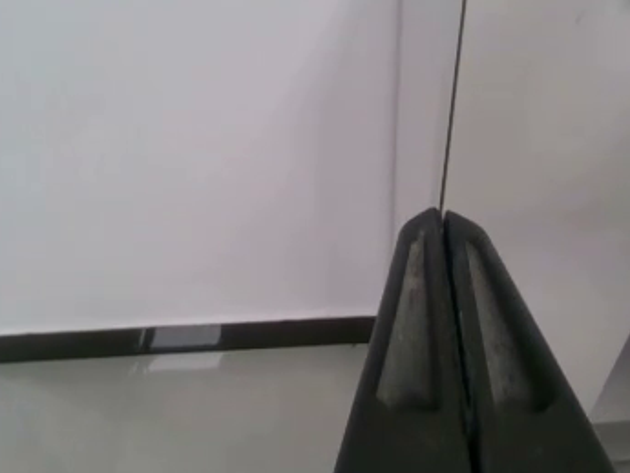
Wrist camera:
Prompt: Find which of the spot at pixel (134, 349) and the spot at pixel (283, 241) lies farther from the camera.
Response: The spot at pixel (134, 349)

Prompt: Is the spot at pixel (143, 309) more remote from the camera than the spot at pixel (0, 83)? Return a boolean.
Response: True

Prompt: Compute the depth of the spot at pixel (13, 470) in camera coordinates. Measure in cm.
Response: 84.6 cm

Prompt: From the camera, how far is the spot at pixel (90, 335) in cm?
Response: 94.9 cm

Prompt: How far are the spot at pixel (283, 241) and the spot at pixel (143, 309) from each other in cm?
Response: 25.0 cm

